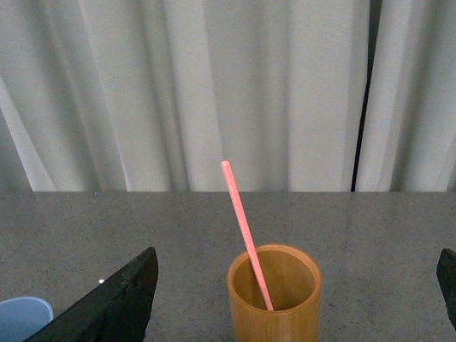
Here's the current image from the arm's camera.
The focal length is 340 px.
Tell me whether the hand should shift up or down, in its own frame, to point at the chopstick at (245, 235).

In the gripper frame, pointing straight at the chopstick at (245, 235) requires the gripper to move down.

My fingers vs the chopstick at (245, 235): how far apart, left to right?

Just about 24 mm to the left.

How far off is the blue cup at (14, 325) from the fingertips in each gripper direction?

Go 236 mm to the left, 199 mm down and 125 mm forward.

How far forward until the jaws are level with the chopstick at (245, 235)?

171 mm forward.

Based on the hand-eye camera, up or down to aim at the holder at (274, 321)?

Direction: down.

